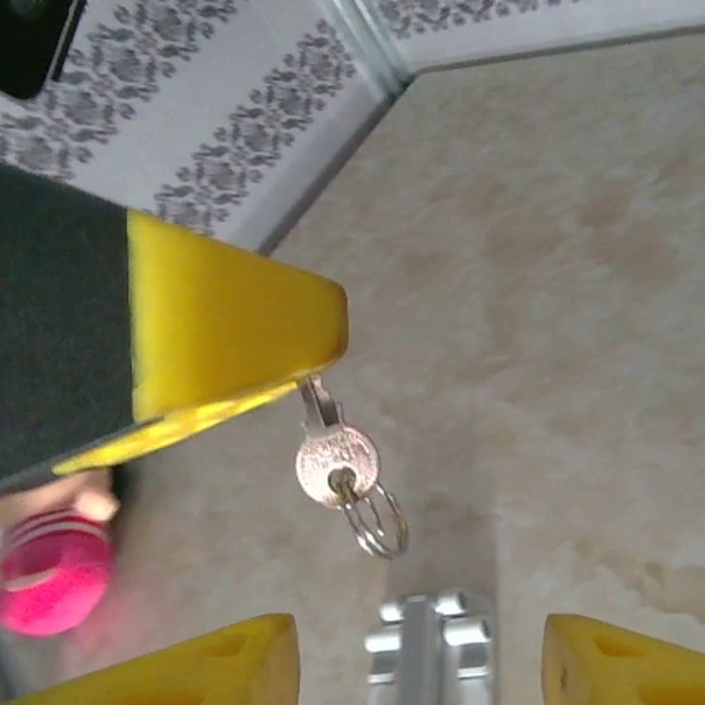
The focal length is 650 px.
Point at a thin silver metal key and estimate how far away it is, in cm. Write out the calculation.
Position in the image: (338, 460)
Opposite edges: (313, 499), (375, 448)
Apparent size = sqrt((375 - 313)^2 + (499 - 448)^2) = 80 px
Actual size ≈ 1.6 cm
Distance from the camera = focal length * actual size / apparent size = 650 * 1.6 / 80 = 13.0 cm
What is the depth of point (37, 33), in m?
0.14
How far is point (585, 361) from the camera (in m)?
0.39
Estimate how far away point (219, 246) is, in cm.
11.1
